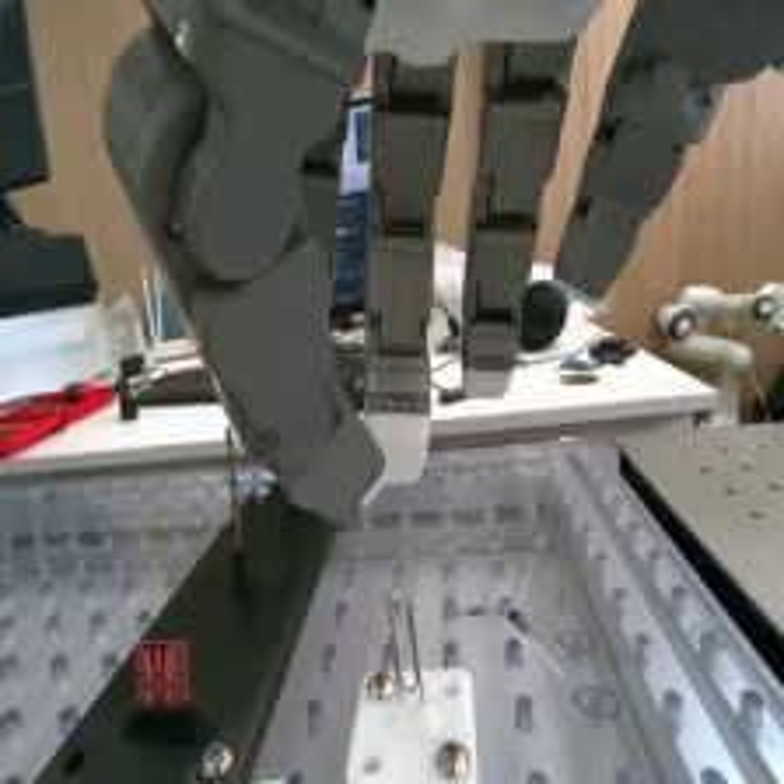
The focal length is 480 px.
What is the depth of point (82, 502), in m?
0.365
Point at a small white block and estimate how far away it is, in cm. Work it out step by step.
Location: (393, 740)
Opposite edges: (355, 726), (474, 726)
Size in pixels = 474 - 355 = 119 px
True size: about 3.9 cm
Depth = focal length * true size / size in pixels = 480 * 3.9 / 119 = 15.7 cm
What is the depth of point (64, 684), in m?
0.202
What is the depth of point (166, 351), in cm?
132.8
